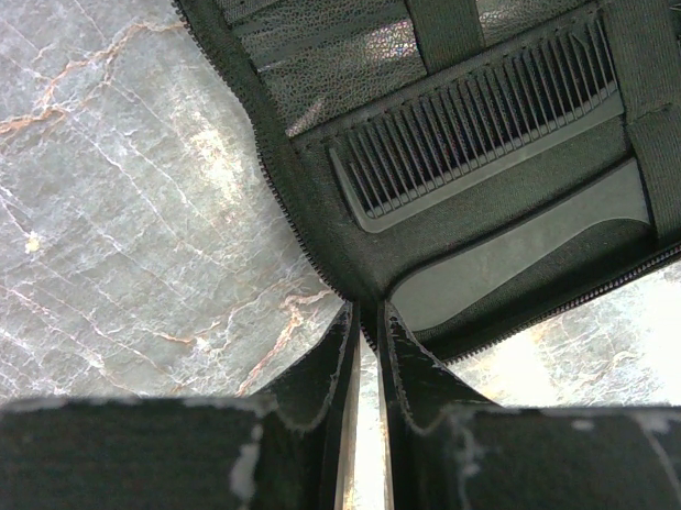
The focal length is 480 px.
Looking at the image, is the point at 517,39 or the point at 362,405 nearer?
the point at 517,39

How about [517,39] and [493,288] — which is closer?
[517,39]

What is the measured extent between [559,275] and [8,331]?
180 millimetres

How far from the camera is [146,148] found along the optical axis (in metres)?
0.141

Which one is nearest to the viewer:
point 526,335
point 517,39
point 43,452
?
point 43,452

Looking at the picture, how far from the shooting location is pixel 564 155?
0.139 meters

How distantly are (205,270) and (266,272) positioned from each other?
1.9 cm

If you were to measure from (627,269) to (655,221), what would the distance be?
0.059ft

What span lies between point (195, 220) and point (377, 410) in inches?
3.80

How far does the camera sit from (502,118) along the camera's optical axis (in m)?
0.134

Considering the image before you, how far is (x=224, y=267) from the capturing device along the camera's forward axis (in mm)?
155

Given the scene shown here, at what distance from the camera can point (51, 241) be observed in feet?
0.489

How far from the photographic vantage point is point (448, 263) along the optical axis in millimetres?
150

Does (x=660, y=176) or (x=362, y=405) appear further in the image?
(x=362, y=405)

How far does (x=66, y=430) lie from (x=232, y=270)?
0.123m

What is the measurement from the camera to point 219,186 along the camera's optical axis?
0.479 ft

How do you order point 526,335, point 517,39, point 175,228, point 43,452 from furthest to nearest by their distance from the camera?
1. point 526,335
2. point 175,228
3. point 517,39
4. point 43,452

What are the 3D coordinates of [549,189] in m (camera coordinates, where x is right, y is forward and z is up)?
(0.065, 0.143, 0.020)

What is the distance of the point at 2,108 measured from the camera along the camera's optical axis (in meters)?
0.135

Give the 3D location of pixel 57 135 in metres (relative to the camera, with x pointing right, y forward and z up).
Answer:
(-0.079, 0.138, 0.033)

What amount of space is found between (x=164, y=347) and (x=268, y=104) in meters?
0.089

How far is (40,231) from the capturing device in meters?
0.148

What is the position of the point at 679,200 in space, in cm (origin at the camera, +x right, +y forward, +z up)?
(10.9, 14.5, 1.8)
